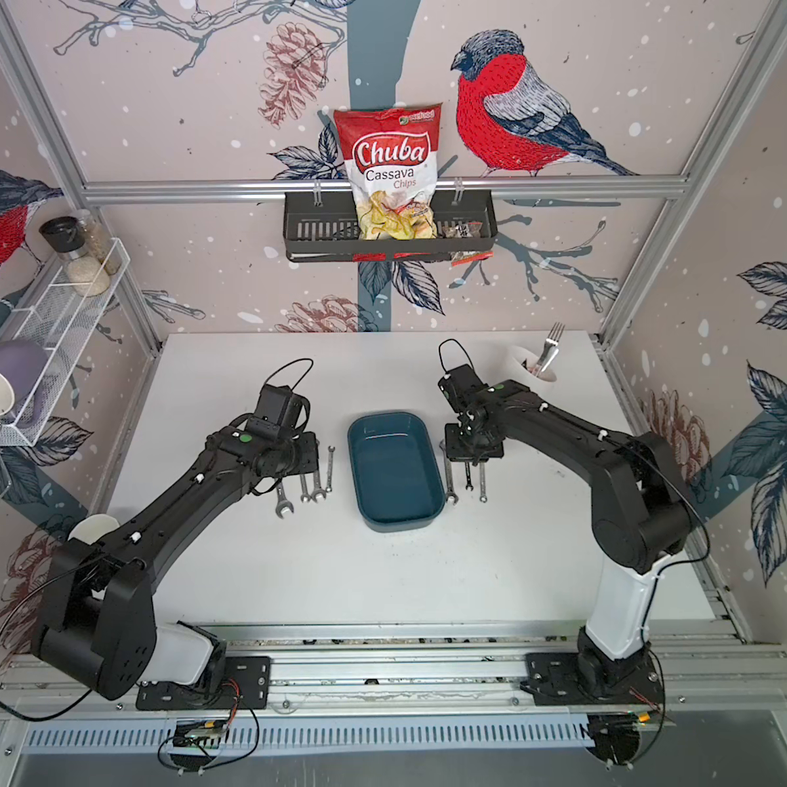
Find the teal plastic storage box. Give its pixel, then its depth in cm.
(394, 460), 100.3 cm
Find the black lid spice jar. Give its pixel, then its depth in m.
(88, 277), 0.845 m
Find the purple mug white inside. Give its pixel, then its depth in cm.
(18, 375), 61.7 cm
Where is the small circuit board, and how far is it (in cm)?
(208, 734), 70.8 cm
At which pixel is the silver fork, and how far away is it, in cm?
(552, 342), 105.2 cm
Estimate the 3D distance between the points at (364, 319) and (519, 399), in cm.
63.6
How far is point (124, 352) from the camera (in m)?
1.154
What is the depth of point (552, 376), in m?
1.023
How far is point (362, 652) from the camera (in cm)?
79.2
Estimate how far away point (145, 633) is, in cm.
44.5
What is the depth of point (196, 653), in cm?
61.9
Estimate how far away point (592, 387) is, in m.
1.143
